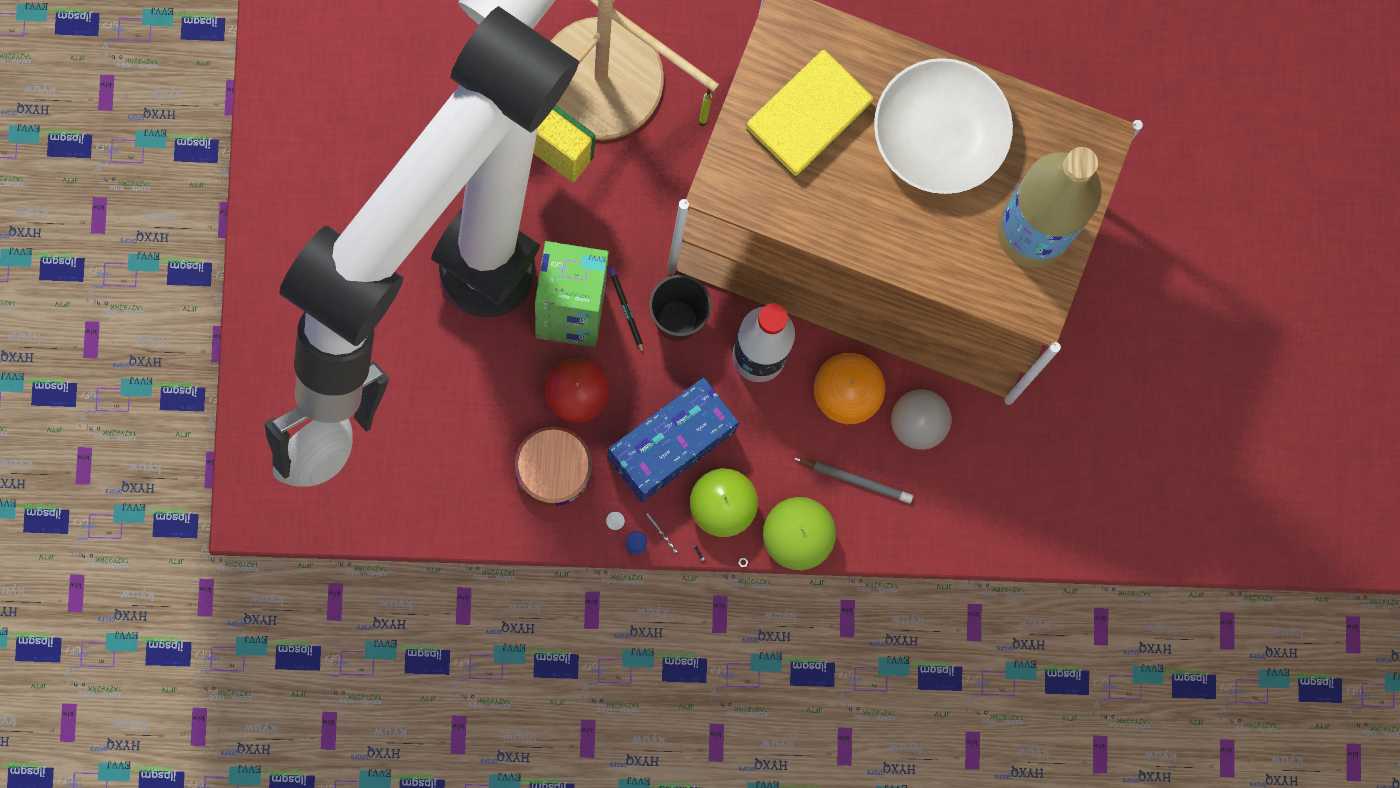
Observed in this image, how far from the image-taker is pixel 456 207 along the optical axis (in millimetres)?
3611

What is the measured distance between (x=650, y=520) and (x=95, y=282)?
3.692 ft

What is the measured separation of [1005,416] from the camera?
360.1 cm

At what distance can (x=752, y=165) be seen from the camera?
10.790 feet

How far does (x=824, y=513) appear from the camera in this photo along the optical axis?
351.2 centimetres

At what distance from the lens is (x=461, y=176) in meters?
2.989

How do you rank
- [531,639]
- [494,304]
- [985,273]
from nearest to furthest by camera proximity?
[985,273] → [494,304] → [531,639]

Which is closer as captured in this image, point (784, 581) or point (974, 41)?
point (974, 41)

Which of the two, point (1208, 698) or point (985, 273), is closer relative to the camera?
point (985, 273)

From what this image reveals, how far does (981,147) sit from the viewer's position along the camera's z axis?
329.5 centimetres

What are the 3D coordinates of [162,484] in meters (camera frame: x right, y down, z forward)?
(-0.719, 0.121, 4.296)

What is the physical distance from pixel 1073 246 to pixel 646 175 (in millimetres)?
565

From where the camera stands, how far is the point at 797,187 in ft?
10.785

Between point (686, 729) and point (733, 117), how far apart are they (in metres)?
1.222

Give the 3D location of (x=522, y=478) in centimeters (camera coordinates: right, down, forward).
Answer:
(-19.5, 9.3, 352.9)

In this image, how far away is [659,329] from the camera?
353.6 centimetres

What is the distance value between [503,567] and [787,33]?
120.9cm

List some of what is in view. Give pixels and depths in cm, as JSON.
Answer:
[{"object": "can", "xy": [553, 466], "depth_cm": 353.2}, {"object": "bowl", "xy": [317, 453], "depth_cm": 328.8}]
